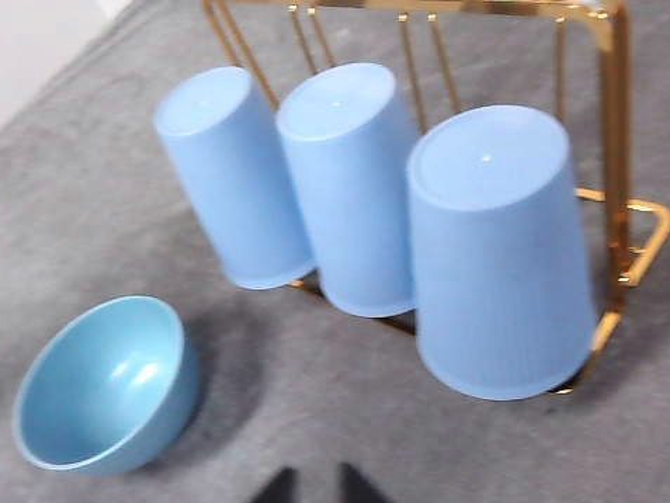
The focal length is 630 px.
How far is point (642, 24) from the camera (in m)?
0.436
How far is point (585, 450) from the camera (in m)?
0.302
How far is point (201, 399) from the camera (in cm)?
42.2
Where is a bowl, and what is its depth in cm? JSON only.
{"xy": [108, 384], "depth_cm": 43.8}
